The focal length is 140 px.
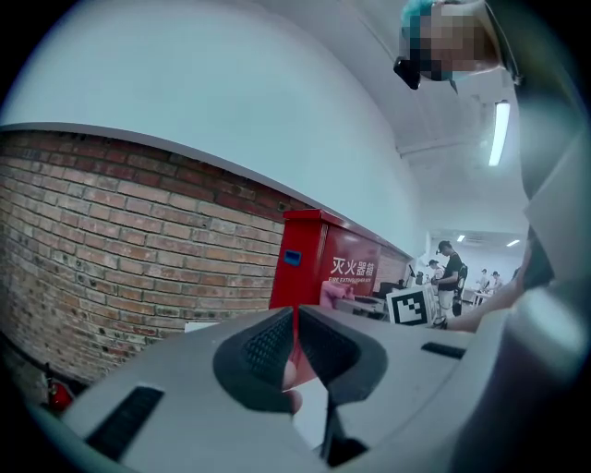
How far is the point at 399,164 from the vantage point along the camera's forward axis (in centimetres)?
160.4

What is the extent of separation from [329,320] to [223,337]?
0.06 meters

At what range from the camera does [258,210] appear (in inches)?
26.01

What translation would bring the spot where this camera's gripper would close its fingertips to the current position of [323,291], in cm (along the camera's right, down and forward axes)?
(5.8, 7.1, 19.8)

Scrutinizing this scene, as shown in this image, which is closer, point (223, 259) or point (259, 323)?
point (259, 323)

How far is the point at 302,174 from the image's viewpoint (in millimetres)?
635

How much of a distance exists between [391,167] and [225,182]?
5.814 feet

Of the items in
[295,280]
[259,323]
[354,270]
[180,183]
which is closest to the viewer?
[259,323]

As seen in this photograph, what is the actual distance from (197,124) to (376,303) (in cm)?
74.8

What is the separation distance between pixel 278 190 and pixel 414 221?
2812mm

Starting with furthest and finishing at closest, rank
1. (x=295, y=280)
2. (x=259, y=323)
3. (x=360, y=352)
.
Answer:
(x=295, y=280)
(x=259, y=323)
(x=360, y=352)

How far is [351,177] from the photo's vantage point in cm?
87.7

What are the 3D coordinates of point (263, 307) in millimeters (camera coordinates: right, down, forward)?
(-170, 378, 706)

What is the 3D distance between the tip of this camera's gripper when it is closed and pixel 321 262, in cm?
22.1

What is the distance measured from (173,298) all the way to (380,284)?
1628 millimetres

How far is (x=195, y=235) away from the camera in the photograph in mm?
507

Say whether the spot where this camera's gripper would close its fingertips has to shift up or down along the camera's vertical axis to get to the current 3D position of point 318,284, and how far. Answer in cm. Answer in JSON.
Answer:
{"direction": "down", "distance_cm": 5.7}

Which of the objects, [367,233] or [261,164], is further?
[261,164]

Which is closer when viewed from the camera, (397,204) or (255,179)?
(255,179)

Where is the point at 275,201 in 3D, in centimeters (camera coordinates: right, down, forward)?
(-10.1, -18.8, 71.0)

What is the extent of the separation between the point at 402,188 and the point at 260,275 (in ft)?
7.07

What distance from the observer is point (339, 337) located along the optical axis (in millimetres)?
66

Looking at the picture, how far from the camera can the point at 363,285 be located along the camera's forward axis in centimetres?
43.3

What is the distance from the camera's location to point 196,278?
513 millimetres

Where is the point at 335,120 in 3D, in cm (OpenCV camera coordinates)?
(27.6, -79.9, 76.7)

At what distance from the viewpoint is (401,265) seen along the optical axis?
2.32 m

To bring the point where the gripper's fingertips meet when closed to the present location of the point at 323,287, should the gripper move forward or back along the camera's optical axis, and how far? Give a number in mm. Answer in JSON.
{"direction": "forward", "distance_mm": 198}
